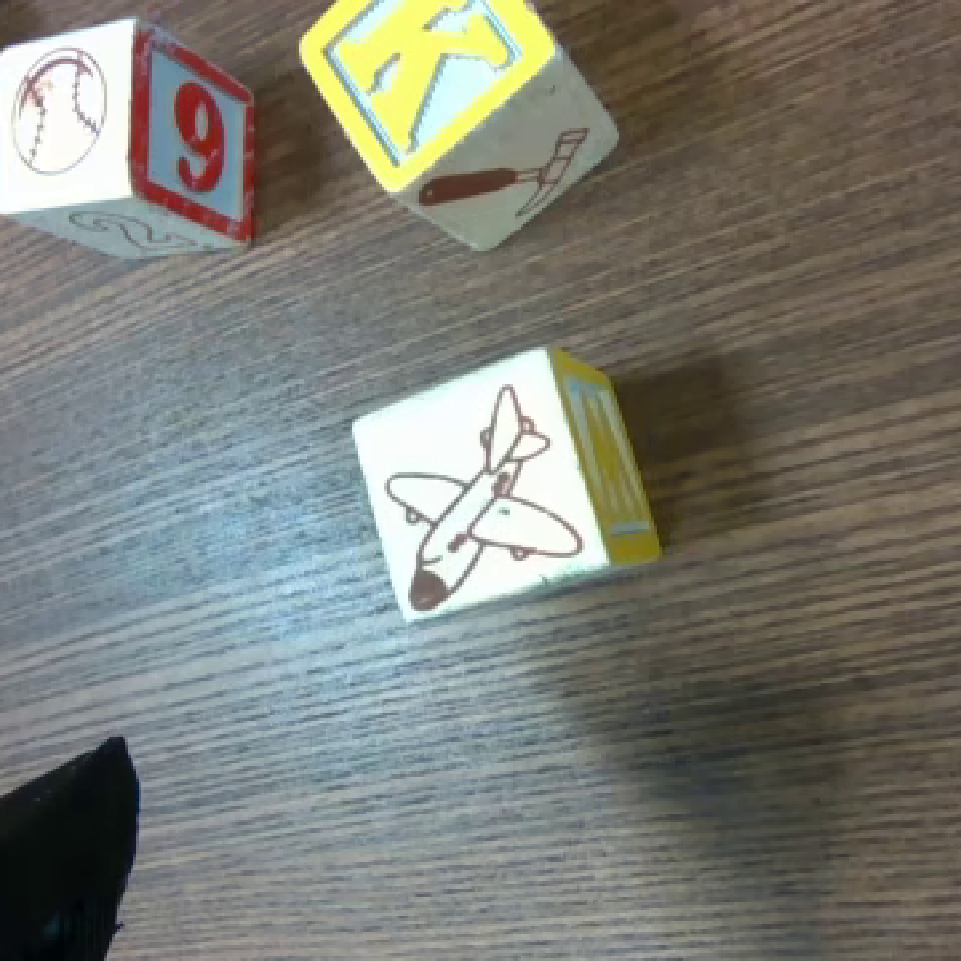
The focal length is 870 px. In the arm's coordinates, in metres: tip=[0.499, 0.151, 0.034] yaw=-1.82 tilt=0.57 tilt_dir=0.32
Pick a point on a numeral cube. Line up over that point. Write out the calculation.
Numeral cube: at (121, 116)
Spot straight below the gripper: (645, 712)
Offset right in the picture ≈ -0.079 m
Offset up in the picture ≈ 0.094 m
Picture right, in the arm's axes = (cos(yaw), sin(yaw)) = (cos(-1.82), sin(-1.82)) = (-0.247, -0.969)
Picture up, in the arm's axes = (-sin(yaw), cos(yaw)) = (0.969, -0.247)
Move = offset right × picture right + offset up × picture up = -0.079 × (-0.247, -0.969) + 0.094 × (0.969, -0.247) = (0.111, 0.053) m
Target = tip + move = (0.499, 0.151) + (0.111, 0.053) = (0.610, 0.204) m
Length of the move = √(0.111² + 0.053²) = 0.123 m
Lined up to begin with (within 0.02 m)? 0.123 ≥ 0.02, so no
